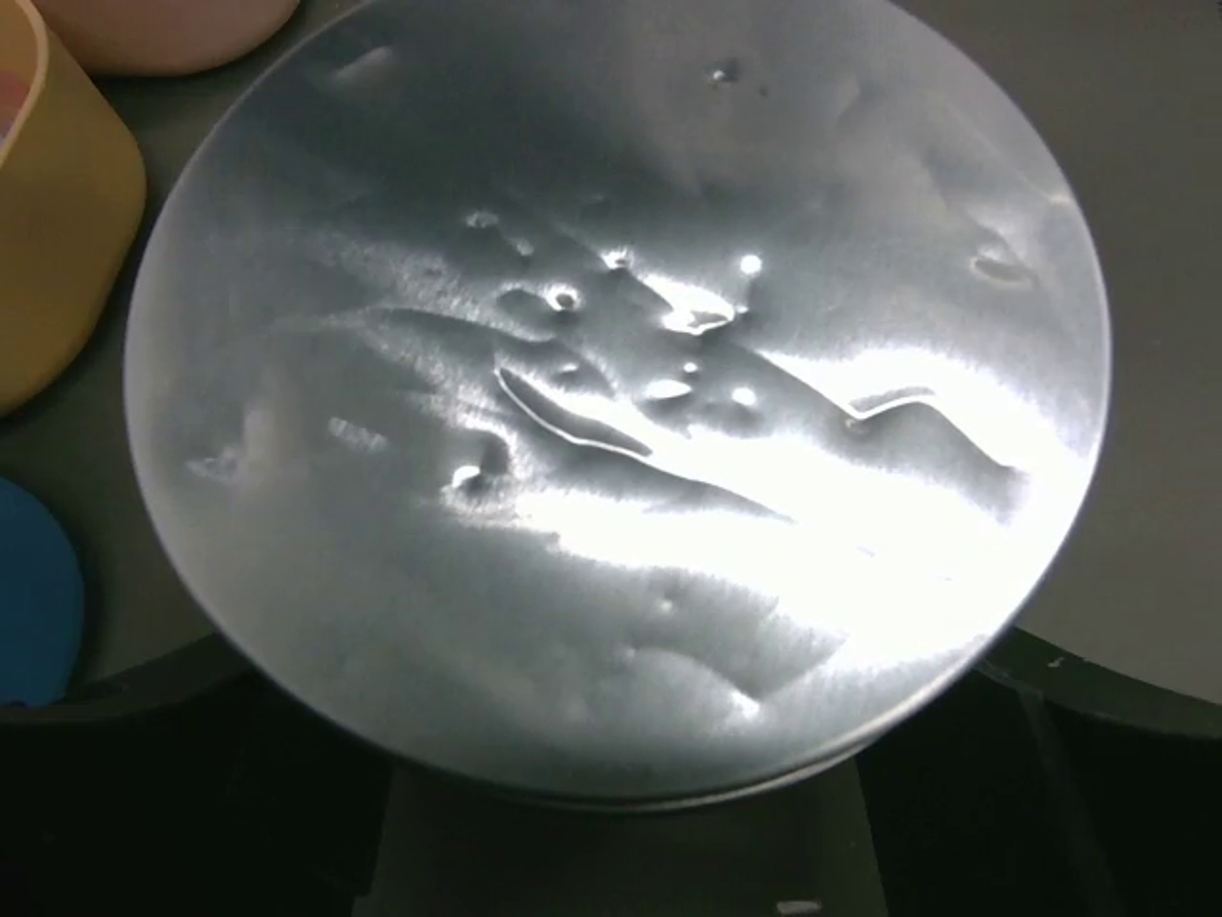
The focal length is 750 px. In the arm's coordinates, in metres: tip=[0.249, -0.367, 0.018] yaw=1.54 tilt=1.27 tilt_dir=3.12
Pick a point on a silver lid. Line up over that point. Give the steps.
Silver lid: at (617, 367)
Going straight down, the gripper lands at: (625, 555)
Error right in the picture ≈ 0.005 m
Error up in the picture ≈ -0.010 m, ignoring height (the point only appears above the landing spot because of the viewpoint)
Picture right, in the arm's axes = (cos(yaw), sin(yaw)) = (cos(1.54), sin(1.54)) = (0.031, 1.000)
Picture up, in the arm's axes = (-sin(yaw), cos(yaw)) = (-1.000, 0.031)
Move = error right × picture right + error up × picture up = 0.005 × (0.031, 1.000) + (-0.010) × (-1.000, 0.031) = (0.010, 0.005) m
Target = tip + move = (0.249, -0.367) + (0.010, 0.005) = (0.259, -0.362) m
Distance to move = √(0.010² + 0.005²) = 0.011 m
Lined up already (within 0.02 m)? 0.011 < 0.02, so yes
